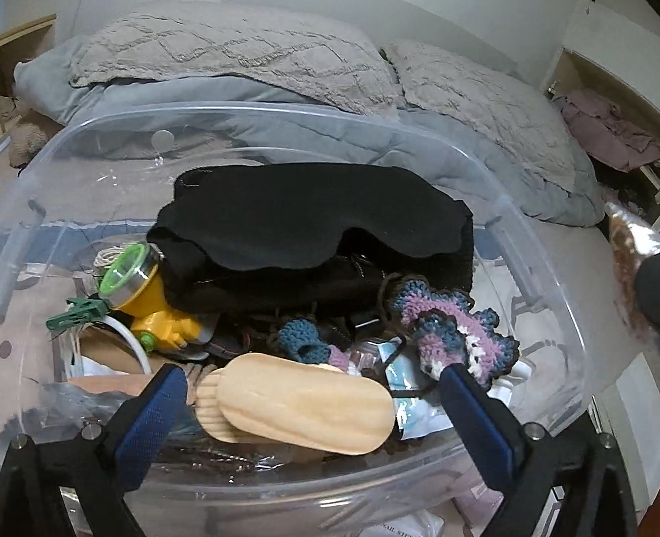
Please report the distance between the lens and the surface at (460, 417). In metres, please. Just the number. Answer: 0.087
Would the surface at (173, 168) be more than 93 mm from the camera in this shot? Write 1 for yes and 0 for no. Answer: 1
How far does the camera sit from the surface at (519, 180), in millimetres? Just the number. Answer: 707
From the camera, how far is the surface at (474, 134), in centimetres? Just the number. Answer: 63.8
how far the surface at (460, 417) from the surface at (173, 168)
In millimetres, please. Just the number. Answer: 259
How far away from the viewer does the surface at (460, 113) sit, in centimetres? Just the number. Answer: 62.3
